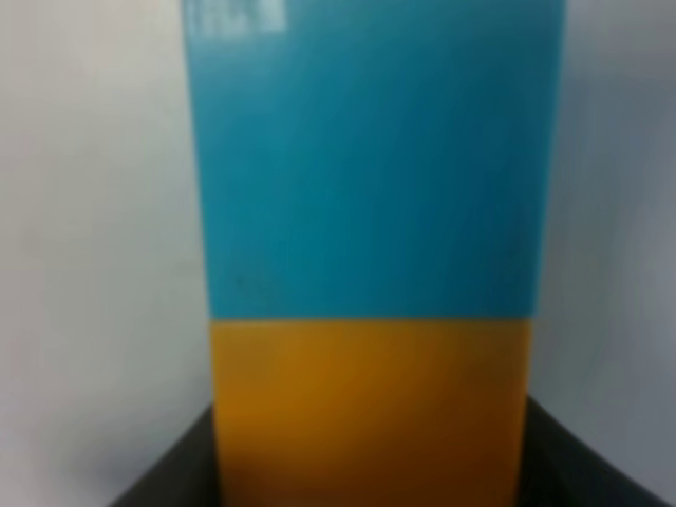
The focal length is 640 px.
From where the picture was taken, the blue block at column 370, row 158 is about 7.2 cm away.
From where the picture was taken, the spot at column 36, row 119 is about 10.5 cm away.
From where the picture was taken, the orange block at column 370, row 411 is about 8.3 cm away.
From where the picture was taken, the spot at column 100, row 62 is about 10.2 cm away.
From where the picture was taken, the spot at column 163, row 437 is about 10.0 cm away.
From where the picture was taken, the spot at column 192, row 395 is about 12.4 cm away.
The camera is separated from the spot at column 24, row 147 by 10.6 cm.
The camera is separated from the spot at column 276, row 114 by 7.1 cm.
